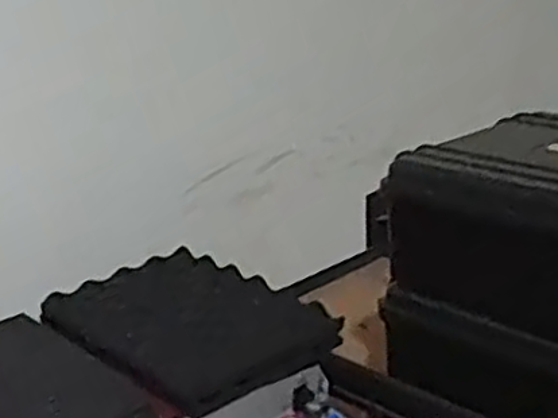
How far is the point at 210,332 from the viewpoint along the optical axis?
2.733 feet

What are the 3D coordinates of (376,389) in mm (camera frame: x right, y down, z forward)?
(99, 183, 870)

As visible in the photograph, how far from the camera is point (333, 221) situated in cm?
146.4

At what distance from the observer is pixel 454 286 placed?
826 mm

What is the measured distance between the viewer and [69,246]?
112.2 centimetres

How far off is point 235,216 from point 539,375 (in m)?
0.790

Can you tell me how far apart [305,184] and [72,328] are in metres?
0.697

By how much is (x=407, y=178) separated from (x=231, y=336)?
224mm

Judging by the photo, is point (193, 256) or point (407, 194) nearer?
point (407, 194)

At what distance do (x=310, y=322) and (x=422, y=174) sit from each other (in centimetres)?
17.9

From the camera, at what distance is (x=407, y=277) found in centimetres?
85.3

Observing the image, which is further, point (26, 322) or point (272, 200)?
point (272, 200)

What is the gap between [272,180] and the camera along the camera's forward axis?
1482 mm

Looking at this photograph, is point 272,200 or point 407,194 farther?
point 272,200

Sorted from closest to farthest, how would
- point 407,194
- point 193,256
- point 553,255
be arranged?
point 553,255 < point 407,194 < point 193,256

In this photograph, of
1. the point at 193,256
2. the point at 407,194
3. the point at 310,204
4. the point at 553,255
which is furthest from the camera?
the point at 310,204

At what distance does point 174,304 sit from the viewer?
2.878ft

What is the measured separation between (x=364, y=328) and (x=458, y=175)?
0.312 m

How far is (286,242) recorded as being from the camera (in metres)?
1.497

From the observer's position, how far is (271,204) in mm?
1496

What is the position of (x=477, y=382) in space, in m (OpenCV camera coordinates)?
(0.192, 0.169, 0.843)

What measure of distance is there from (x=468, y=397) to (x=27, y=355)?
1.465 ft

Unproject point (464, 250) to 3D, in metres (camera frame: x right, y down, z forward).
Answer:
(0.168, 0.038, 0.800)
